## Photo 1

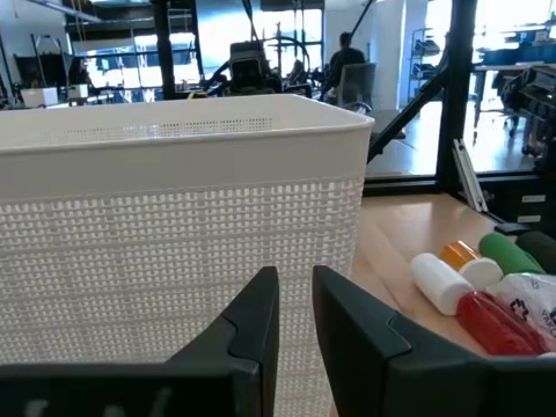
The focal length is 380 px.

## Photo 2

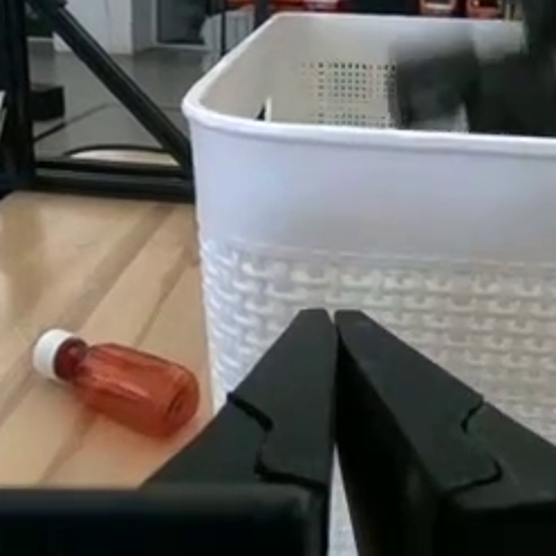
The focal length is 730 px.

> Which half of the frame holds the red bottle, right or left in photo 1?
right
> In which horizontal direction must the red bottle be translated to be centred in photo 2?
right
